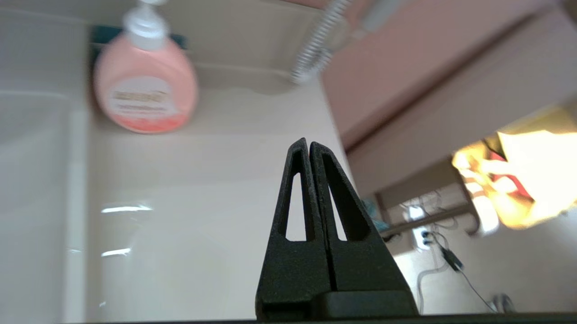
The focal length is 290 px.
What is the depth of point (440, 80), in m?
0.723
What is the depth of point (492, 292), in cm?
177.2
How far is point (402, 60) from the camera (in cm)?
62.2
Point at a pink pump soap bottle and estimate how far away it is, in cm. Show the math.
Location: (145, 79)
Opposite edges: (95, 89), (183, 54)
Size in pixels = √((183 − 95)² + (89 − 54)²) = 95 px
Real size ≈ 10.8 cm
Distance from the camera = focal length × real size / size in pixels = 290 × 10.8 / 95 = 33.0 cm
